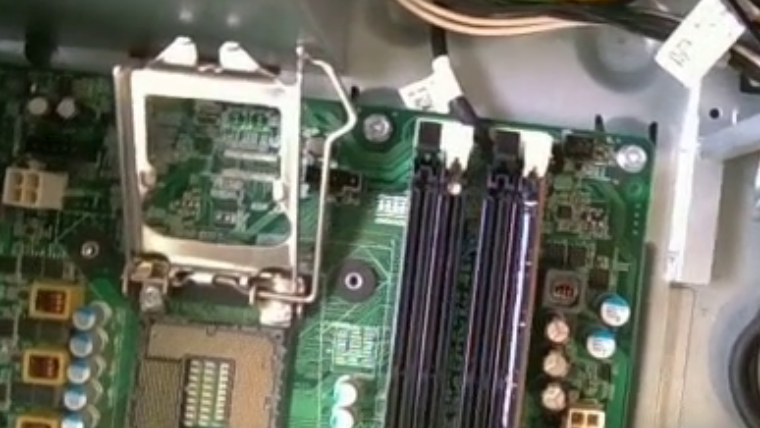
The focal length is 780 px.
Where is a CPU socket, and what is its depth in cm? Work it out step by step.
Pixel: (209, 387)
Edges: (136, 390), (279, 404)
Size in pixels = √((279 - 136)² + (404 - 390)²) = 144 px
Physical size ≈ 4.0 cm
Distance from the camera = focal length · physical size / size in pixels = 780 · 4.0 / 144 = 21.7 cm
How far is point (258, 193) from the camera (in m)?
0.217
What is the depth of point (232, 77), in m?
0.191
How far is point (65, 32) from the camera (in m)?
0.205
